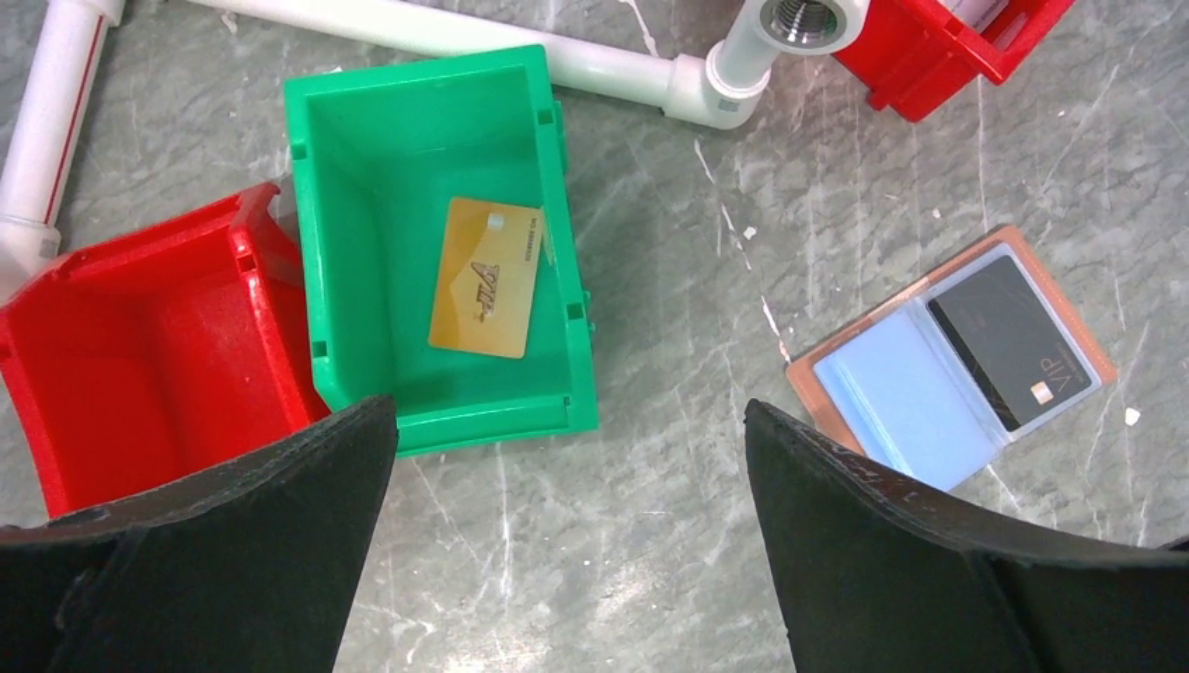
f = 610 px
Which object is physically larger, the green bin or the gold credit card @ (x=492, y=230)?
green bin
Can you tell how far the gold credit card @ (x=492, y=230) is from the camera? (in inches) Number only.
13.4
How wide is the gold credit card @ (x=492, y=230), for grasping purposes? (in inches) Number only.
2.1
Can I get the width of the green bin? (in inches) Number only.
4.6
Give your best guess for how wide the dark grey credit card @ (x=1013, y=349) is. (in inches) Number only.
2.1
